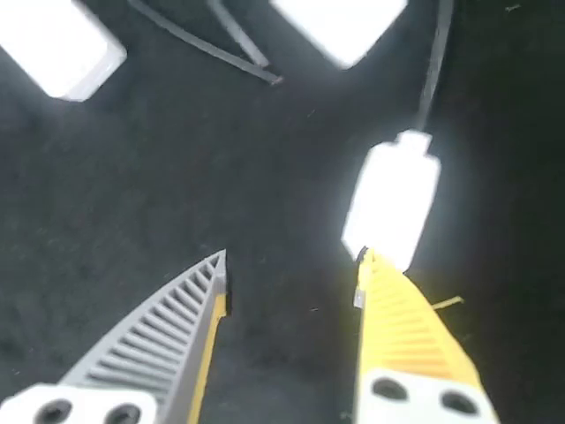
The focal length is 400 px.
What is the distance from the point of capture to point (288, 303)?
0.193 metres

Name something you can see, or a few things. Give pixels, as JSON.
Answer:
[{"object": "black cable", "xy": [431, 78]}]

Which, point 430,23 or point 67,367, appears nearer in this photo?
point 430,23

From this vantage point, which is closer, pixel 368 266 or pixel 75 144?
pixel 368 266

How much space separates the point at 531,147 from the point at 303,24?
0.370 ft

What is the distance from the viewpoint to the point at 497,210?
184 mm

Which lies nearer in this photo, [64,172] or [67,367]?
[64,172]

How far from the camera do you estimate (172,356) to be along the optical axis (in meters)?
0.086

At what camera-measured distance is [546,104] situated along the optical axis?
172 mm

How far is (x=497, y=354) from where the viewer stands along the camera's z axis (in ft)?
0.653

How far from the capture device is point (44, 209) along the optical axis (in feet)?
0.603

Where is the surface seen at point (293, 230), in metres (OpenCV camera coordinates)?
(0.010, 0.011, 0.185)

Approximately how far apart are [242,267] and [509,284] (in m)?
0.127

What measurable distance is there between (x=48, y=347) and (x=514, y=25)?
0.259 m

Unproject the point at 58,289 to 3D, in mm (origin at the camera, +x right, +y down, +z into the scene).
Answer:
(-102, 40, 193)

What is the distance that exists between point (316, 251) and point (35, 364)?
153mm

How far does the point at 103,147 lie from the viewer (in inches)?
6.95

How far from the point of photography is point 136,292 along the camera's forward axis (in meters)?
0.193
